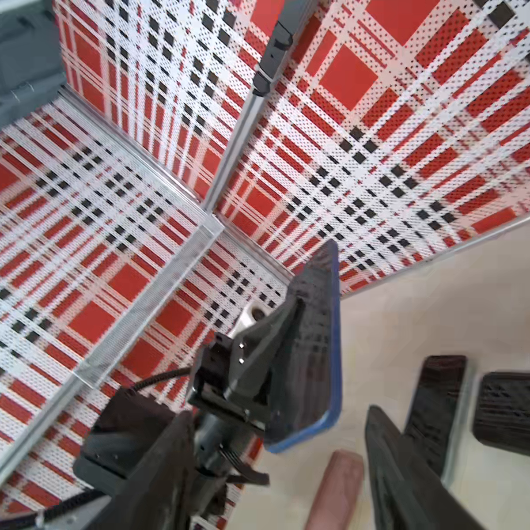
- the phone seen at (309, 350) horizontal offset from tool tip: Right by 23 millimetres.
- gripper advance to level with the phone seen at (309, 350): 86 millimetres.
